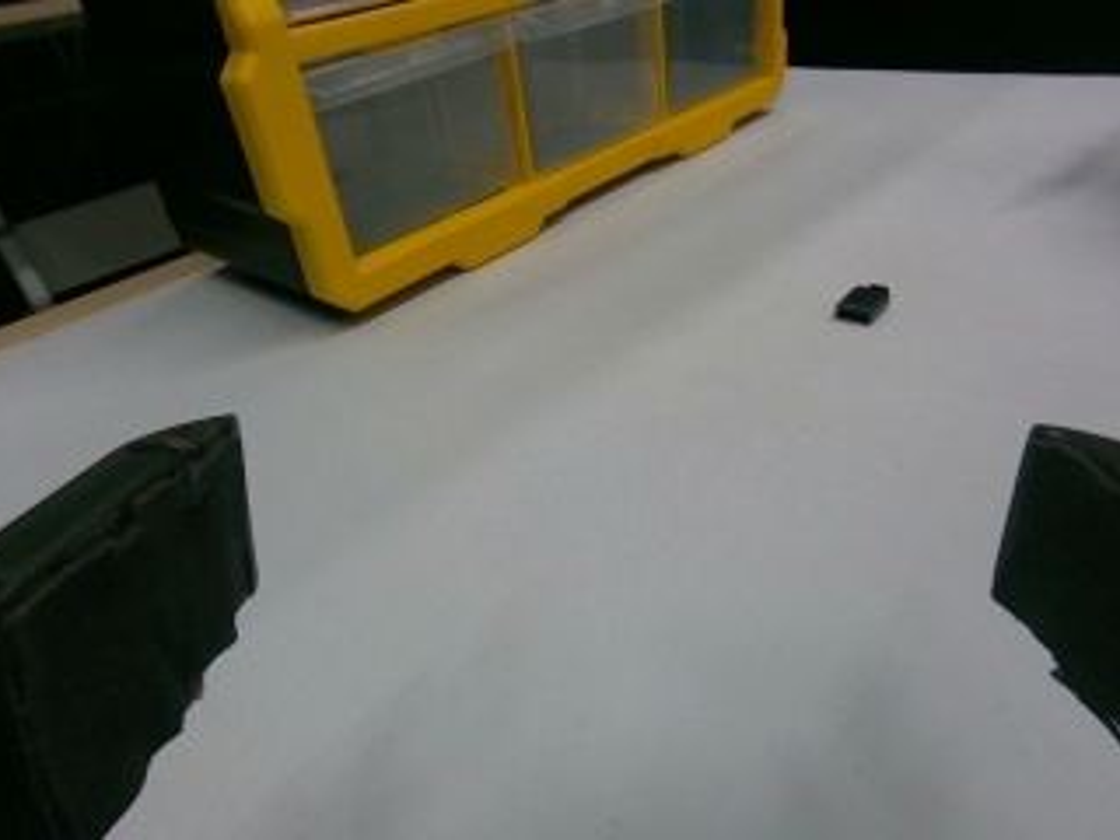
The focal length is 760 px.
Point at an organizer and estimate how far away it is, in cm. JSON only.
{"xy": [435, 113], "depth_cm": 34.8}
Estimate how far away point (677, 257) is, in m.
0.362
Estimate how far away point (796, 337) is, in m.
0.289
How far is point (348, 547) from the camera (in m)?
0.223
